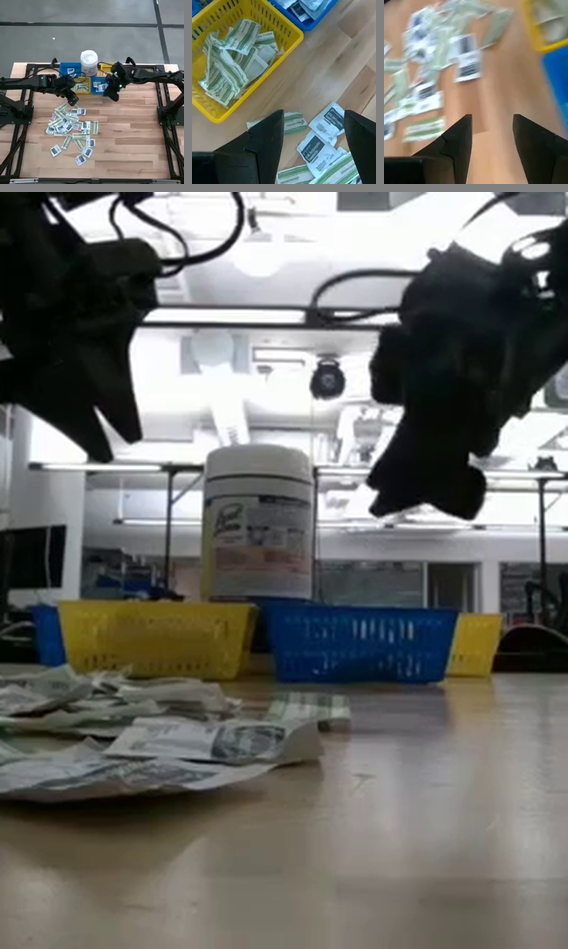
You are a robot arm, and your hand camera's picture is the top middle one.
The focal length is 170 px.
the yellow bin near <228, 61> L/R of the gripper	Left
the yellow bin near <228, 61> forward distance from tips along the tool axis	4.8 inches
